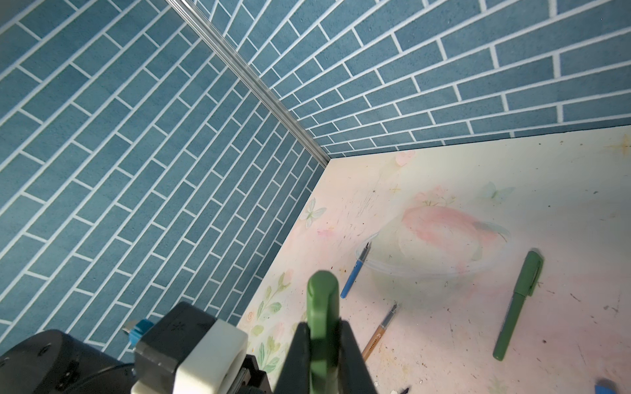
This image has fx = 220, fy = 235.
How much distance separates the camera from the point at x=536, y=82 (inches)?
~12.9 inches
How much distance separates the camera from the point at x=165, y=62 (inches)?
~21.8 inches
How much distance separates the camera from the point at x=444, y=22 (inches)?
~12.8 inches
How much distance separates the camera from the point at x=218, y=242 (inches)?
~26.2 inches
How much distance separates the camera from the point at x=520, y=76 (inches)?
~13.1 inches
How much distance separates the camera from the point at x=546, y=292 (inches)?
~10.8 inches
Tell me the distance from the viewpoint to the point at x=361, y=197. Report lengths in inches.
~23.5 inches
